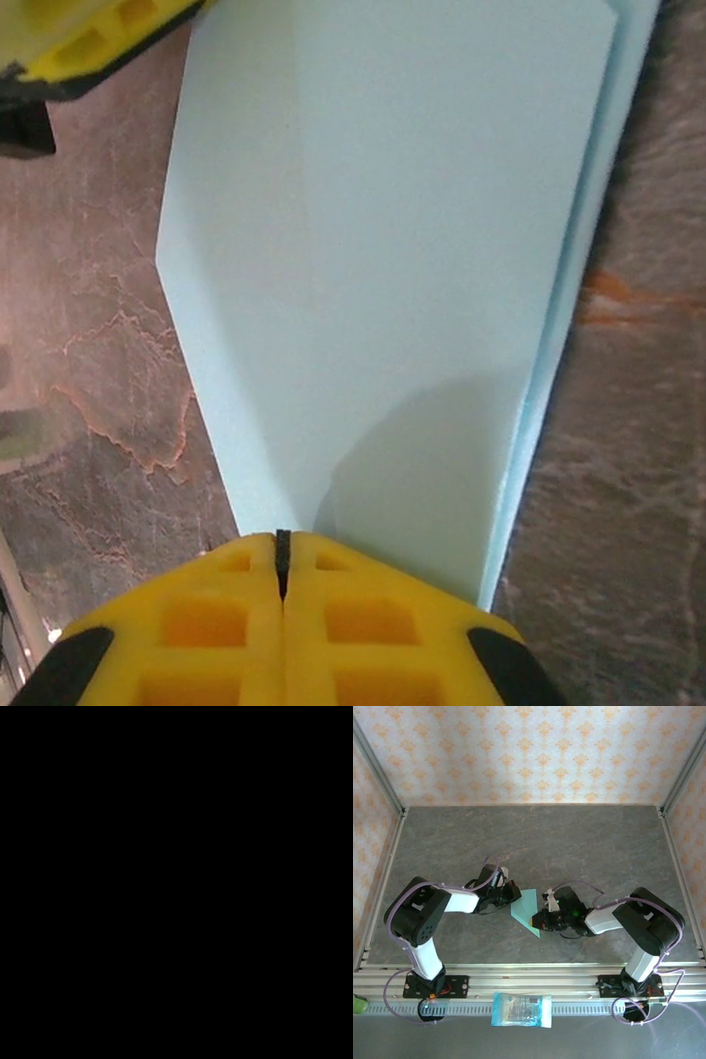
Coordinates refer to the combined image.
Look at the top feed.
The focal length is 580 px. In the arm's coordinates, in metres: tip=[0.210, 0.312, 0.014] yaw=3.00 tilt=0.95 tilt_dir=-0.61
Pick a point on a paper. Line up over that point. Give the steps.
Paper: pixel (387, 251)
Where the gripper would land: (320, 554)
Error right in the image ≈ 0.015 m
Error up in the image ≈ 0.050 m
Image right, in the arm's axes = (cos(yaw), sin(yaw)) = (cos(3.00), sin(3.00)) = (-0.990, 0.141)
Image up, in the arm's axes = (-sin(yaw), cos(yaw)) = (-0.141, -0.990)
Move = error right × image right + error up × image up = 0.015 × (-0.990, 0.141) + 0.050 × (-0.141, -0.990) = (-0.022, -0.047) m
Goal = tip + move = (0.210, 0.312) + (-0.022, -0.047) = (0.188, 0.265) m
Distance to move = √((-0.022)² + (-0.047)²) = 0.052 m
Lined up to begin with (within 0.02 m)? 0.052 ≥ 0.02, so no
